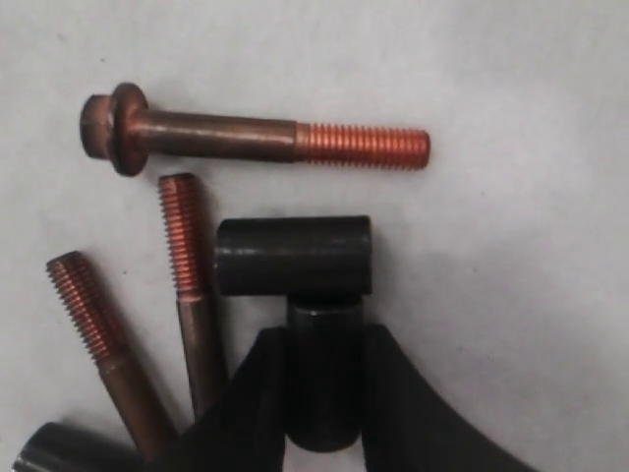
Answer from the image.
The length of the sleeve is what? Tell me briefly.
I'd put the sleeve at 35 millimetres.
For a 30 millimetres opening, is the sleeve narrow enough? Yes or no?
yes
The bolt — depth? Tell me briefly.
It's 105 millimetres away.
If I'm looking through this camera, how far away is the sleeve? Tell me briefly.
I'd say 101 millimetres.
